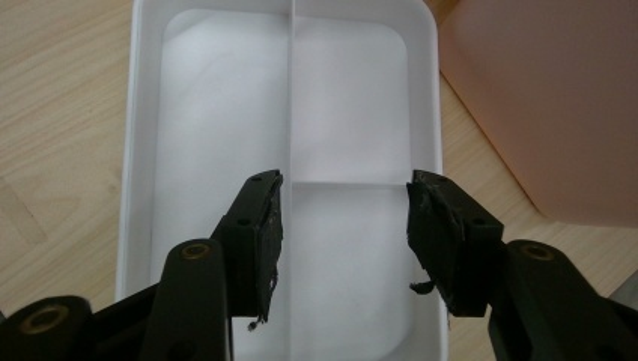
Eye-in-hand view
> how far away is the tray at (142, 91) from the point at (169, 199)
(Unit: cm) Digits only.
6.0
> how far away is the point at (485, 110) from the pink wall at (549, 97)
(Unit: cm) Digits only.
4.2
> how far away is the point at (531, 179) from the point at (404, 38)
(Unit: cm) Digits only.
11.5
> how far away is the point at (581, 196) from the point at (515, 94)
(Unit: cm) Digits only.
6.1
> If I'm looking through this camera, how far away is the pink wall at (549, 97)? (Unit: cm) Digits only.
14.9
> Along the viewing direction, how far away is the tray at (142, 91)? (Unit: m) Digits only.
0.173
